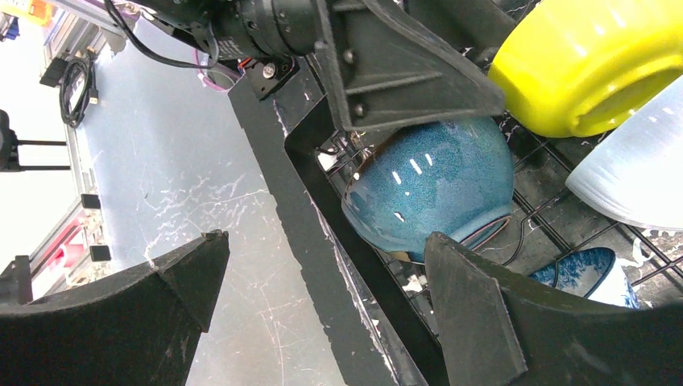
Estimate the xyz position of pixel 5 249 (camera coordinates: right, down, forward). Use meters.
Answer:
(-1.783, 0.282, 1.829)

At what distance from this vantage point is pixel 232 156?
46.7 cm

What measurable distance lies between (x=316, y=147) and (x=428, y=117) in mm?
190

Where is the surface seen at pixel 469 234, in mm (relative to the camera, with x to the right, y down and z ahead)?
(74, 22, 203)

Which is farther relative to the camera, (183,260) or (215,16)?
(215,16)

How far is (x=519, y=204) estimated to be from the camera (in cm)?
28.0

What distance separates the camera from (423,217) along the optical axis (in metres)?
0.201

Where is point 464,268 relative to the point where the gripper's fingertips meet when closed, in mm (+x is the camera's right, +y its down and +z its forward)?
(43, 3, -48)

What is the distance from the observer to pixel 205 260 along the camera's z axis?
0.124m

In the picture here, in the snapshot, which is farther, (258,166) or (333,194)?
(258,166)

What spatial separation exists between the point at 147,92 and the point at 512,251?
61.2cm

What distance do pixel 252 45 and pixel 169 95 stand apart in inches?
15.71

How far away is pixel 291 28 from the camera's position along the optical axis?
210 millimetres

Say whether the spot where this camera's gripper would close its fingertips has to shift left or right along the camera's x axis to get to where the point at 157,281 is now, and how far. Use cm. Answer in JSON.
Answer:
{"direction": "left", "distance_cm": 4.1}

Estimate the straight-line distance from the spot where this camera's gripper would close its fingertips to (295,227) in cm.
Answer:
25.1

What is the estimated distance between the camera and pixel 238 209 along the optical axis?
450 mm

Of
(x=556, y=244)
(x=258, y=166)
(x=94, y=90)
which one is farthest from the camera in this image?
(x=94, y=90)

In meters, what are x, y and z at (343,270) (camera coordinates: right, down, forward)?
(0.001, 0.076, 0.358)

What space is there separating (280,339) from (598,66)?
37.5 cm

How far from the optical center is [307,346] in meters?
0.375

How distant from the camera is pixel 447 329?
117 millimetres

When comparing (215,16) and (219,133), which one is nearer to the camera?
(215,16)

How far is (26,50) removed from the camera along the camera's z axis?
3.157 feet

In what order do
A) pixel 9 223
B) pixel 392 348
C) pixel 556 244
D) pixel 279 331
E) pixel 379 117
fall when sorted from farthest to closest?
pixel 9 223, pixel 279 331, pixel 392 348, pixel 556 244, pixel 379 117

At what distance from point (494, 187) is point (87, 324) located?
0.638 ft

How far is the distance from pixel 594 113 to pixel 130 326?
9.24 inches

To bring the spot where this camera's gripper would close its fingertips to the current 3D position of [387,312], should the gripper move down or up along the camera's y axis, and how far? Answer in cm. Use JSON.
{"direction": "down", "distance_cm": 6.9}
